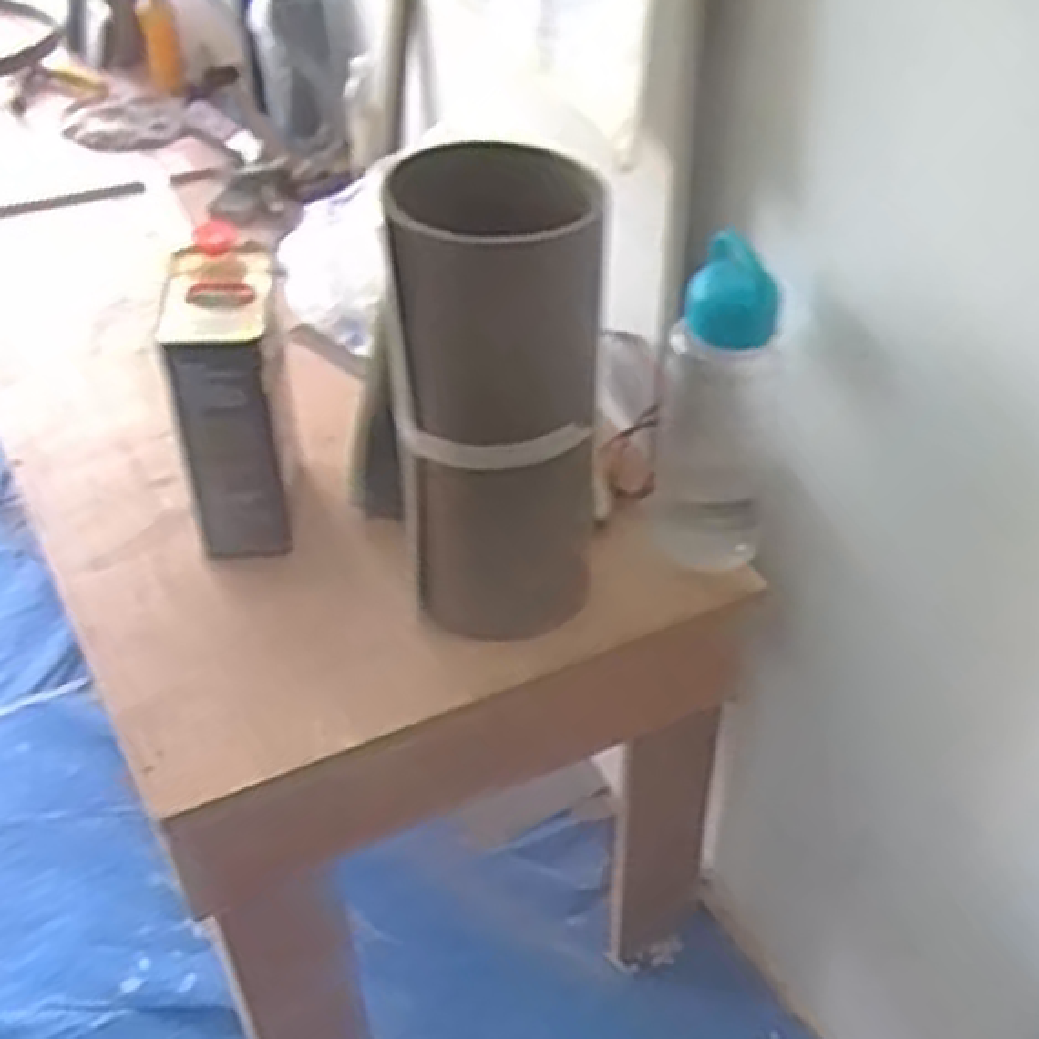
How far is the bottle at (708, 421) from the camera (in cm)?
119.8
